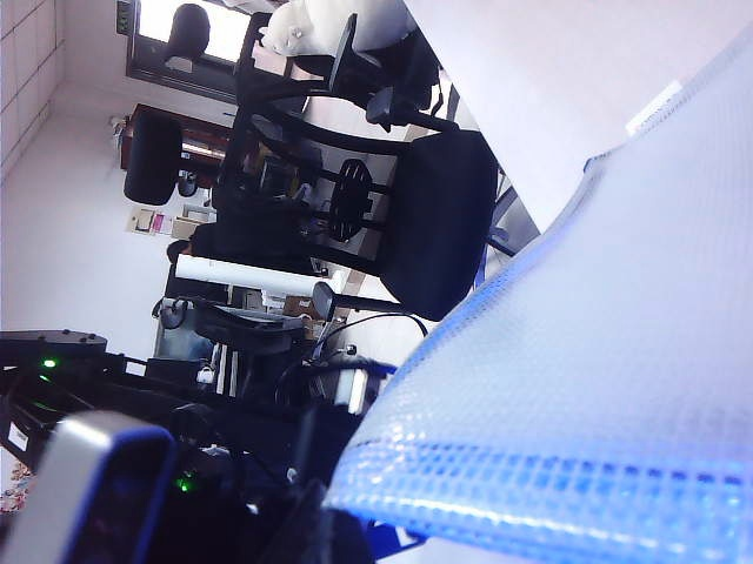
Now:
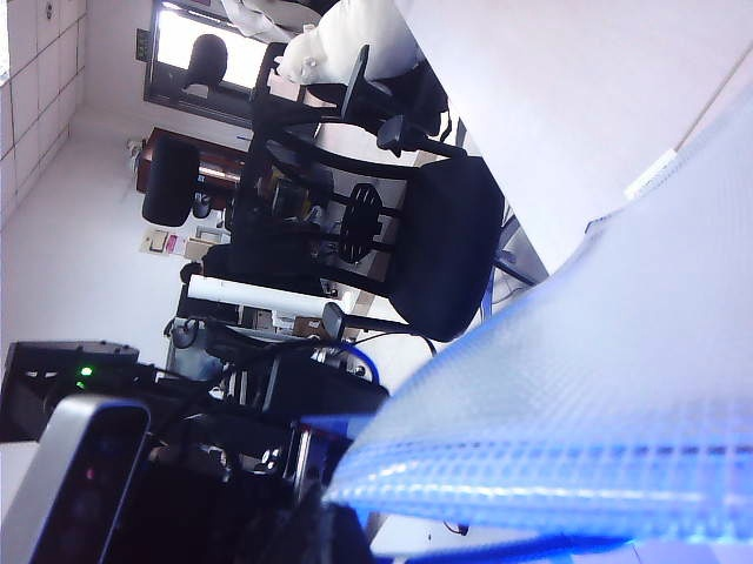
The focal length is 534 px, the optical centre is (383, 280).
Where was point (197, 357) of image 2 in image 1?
[186, 338]
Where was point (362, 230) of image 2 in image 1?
[352, 207]
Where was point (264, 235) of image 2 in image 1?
[251, 213]
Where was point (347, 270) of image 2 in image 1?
[337, 249]
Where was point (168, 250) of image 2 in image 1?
[155, 230]
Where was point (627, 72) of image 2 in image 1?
[637, 31]
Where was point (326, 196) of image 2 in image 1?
[315, 173]
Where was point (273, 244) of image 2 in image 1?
[261, 223]
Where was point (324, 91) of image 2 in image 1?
[310, 63]
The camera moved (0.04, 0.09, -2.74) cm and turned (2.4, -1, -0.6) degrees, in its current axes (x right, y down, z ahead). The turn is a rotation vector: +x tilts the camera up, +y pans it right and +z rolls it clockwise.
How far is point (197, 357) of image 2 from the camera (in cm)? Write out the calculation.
In image 1: (186, 338)
Lens distortion: small
With the camera's turn undone = (186, 338) rotated by (-2.4, 1, 0.6) degrees = (195, 358)
Disparity in x = 195 - 197 = -2 px, too small to triangulate
Depth by eye ~ 321.6 cm
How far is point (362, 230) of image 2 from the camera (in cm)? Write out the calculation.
In image 1: (352, 207)
Lens distortion: small
With the camera's turn undone = (352, 207) rotated by (-2.4, 1, 0.6) degrees = (362, 229)
Disparity in y = 229 - 230 = -1 px, too small to triangulate
Depth by eye ~ 170.3 cm
